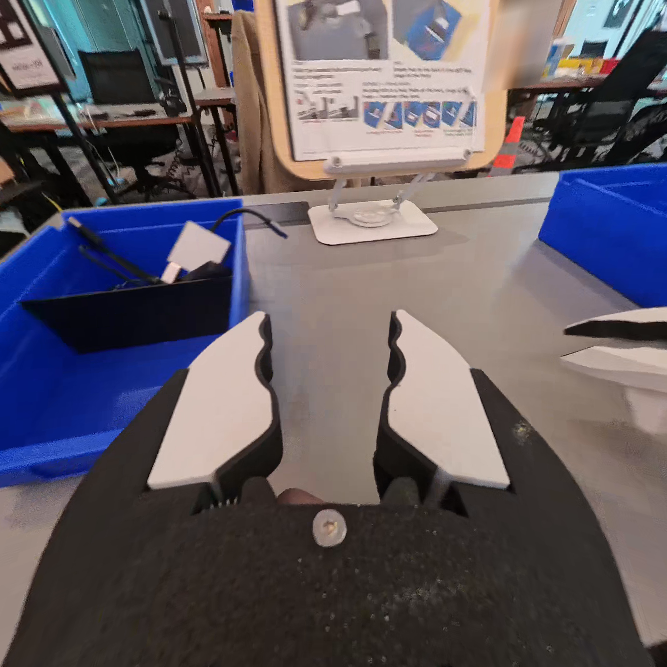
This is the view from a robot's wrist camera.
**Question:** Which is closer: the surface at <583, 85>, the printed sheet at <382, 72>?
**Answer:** printed sheet at <382, 72>

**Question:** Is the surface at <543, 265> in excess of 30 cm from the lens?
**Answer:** Yes.

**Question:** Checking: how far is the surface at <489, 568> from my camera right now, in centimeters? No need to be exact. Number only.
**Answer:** 4

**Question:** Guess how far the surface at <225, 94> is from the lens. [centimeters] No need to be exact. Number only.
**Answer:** 188

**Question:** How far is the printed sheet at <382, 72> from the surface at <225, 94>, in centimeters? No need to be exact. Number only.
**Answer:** 213

